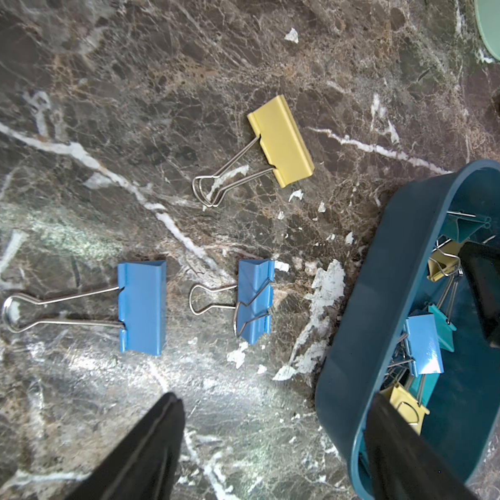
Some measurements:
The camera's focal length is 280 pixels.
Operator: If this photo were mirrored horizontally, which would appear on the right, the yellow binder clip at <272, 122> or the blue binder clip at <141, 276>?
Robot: the blue binder clip
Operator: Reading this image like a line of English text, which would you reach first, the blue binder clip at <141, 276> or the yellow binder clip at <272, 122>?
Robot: the blue binder clip
